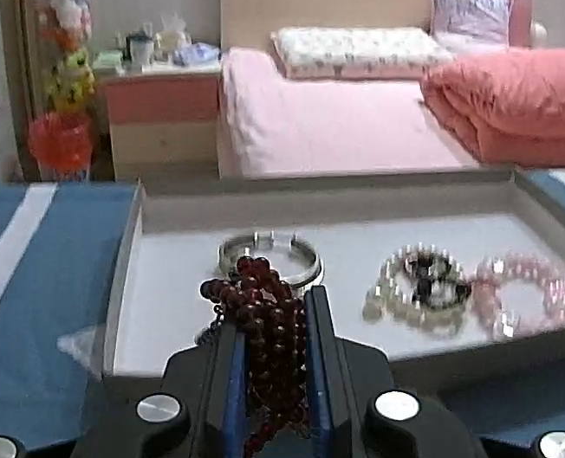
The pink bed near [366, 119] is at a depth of 153 centimetres.
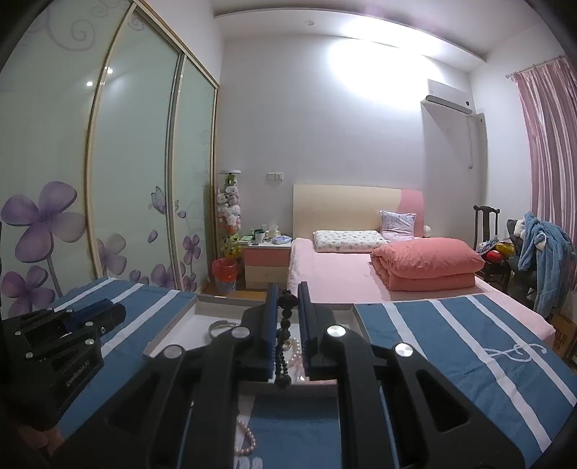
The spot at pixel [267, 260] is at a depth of 210 centimetres.
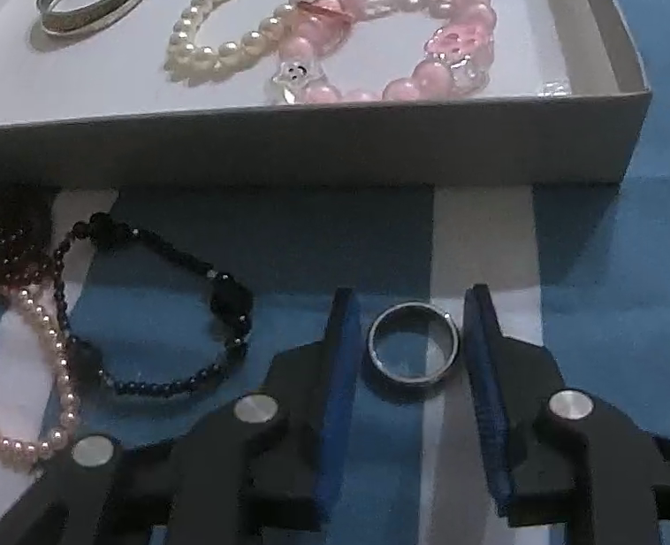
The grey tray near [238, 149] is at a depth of 14 centimetres.
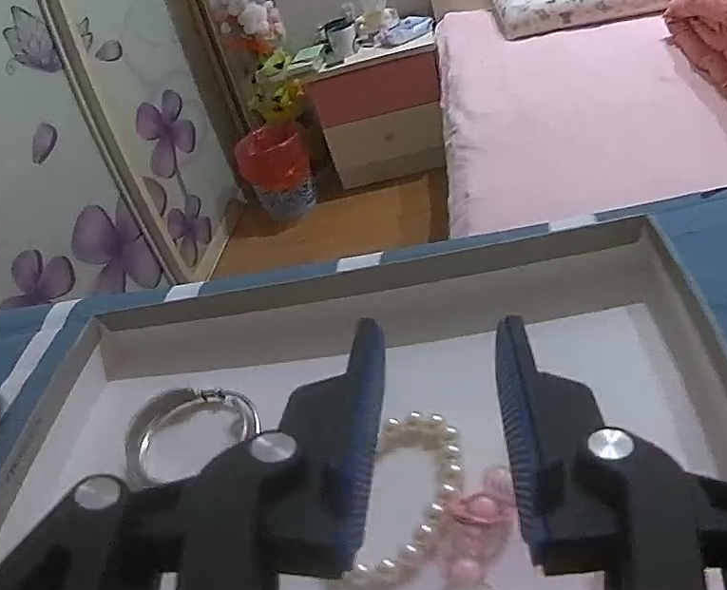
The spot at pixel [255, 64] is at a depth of 203 centimetres.
